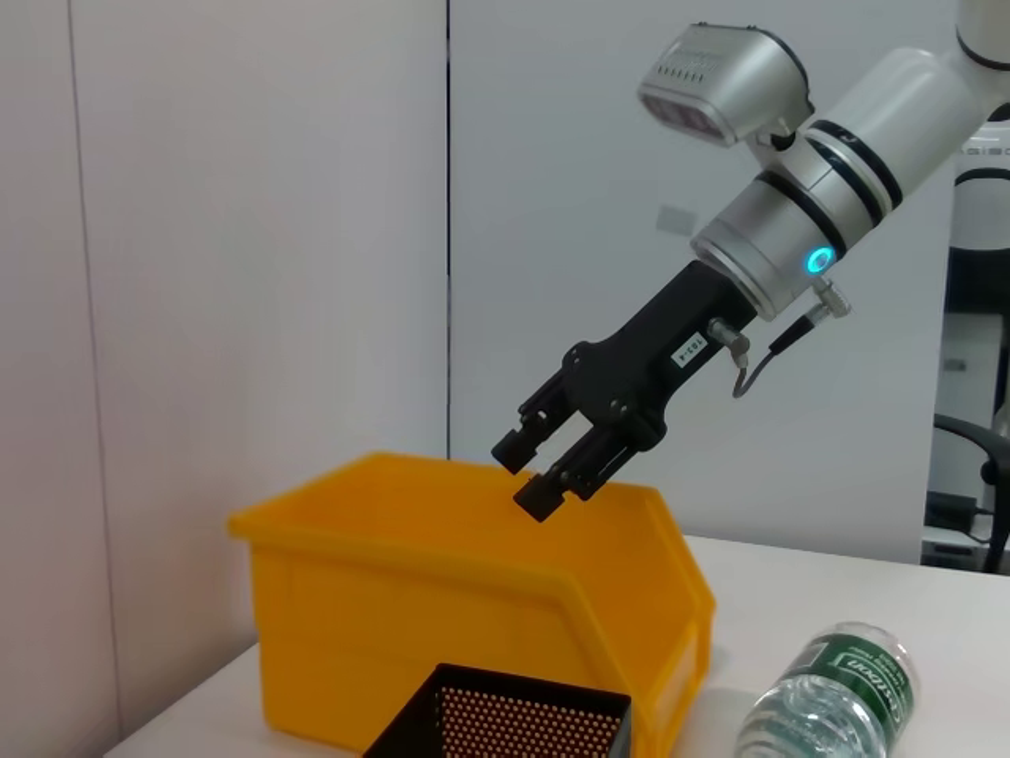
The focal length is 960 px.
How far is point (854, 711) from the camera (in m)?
0.436
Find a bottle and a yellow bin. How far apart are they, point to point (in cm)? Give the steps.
Bottle: at (843, 701), depth ≈ 43.9 cm
Yellow bin: at (398, 567), depth ≈ 44.1 cm
Offset in the image plane ≈ 21.1 cm
Depth offset = 44.1 − 43.9 = 0.2 cm
Straight-line distance = √(offset in the image plane² + depth offset²) = √(21.1² + 0.2²) = 21.1 cm
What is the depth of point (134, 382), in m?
0.512
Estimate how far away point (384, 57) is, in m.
0.725
